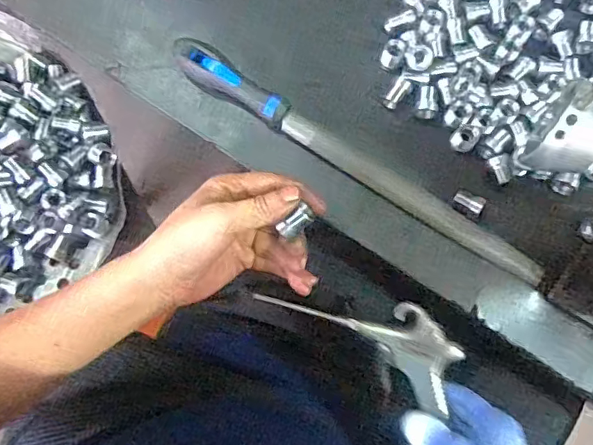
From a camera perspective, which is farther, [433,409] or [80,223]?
[80,223]

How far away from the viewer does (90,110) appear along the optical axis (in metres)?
0.511

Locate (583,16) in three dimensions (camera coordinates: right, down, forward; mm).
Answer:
(258, -185, 472)

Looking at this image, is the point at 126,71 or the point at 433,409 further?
the point at 126,71

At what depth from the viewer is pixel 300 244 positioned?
1.176 feet

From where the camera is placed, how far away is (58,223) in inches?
18.88

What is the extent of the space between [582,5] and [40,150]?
50.7cm

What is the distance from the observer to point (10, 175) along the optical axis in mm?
467

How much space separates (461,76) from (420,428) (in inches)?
11.28

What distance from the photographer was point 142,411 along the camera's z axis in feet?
1.426

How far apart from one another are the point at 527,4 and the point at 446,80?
0.353 ft

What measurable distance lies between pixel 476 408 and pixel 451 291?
0.094 m

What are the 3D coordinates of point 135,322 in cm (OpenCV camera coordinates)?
(-10.8, 6.7, 35.1)

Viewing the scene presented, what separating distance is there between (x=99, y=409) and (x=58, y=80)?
30.3 cm

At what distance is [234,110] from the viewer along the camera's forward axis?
18.51 inches

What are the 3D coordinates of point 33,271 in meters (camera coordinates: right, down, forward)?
(-0.242, 0.045, 0.483)

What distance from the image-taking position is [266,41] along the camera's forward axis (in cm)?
48.0

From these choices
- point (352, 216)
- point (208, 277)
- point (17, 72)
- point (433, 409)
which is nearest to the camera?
point (208, 277)

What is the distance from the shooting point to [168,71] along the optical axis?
47.6cm

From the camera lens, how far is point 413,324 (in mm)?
413

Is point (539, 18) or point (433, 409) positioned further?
point (539, 18)

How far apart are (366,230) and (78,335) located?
0.238 meters

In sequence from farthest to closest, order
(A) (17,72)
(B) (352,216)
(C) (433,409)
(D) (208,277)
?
(A) (17,72)
(B) (352,216)
(C) (433,409)
(D) (208,277)
